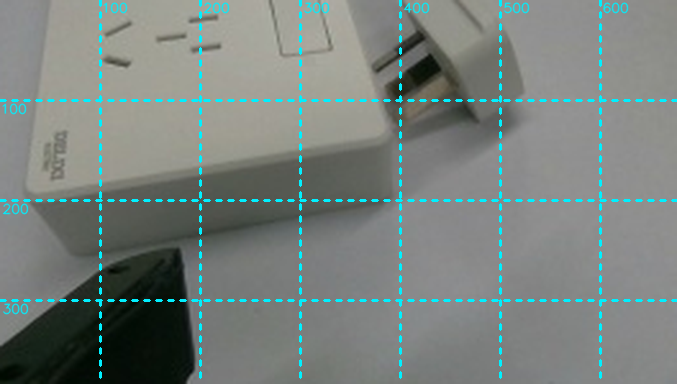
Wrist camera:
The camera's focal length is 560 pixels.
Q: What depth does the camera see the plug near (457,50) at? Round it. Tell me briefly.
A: I'd say 15 cm.
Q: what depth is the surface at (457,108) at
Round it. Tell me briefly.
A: The depth is 18 cm.
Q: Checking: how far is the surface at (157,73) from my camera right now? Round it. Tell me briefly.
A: It's about 15 cm away.
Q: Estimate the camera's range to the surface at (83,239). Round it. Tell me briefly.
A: 14 cm.
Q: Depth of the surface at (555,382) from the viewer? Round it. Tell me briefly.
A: Depth: 12 cm.
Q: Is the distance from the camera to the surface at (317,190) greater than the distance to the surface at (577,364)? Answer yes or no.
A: Yes.
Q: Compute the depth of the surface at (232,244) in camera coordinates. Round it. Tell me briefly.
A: Close to 15 cm.
